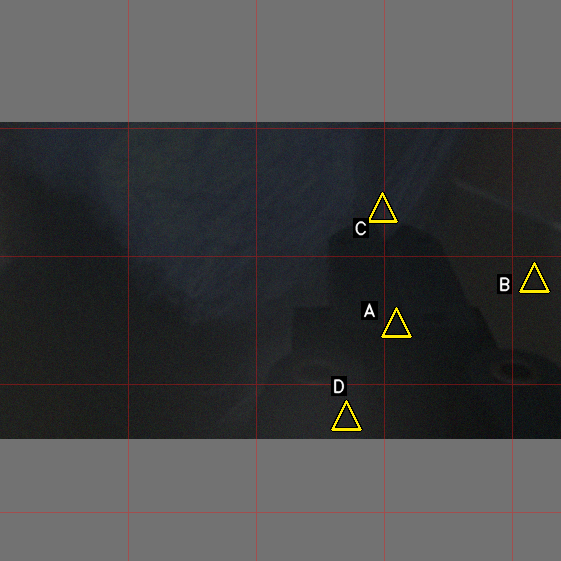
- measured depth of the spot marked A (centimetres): 8
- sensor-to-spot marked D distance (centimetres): 7
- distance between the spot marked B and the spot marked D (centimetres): 11
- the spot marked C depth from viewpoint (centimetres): 12
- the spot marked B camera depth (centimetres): 16
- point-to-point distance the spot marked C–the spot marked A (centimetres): 4
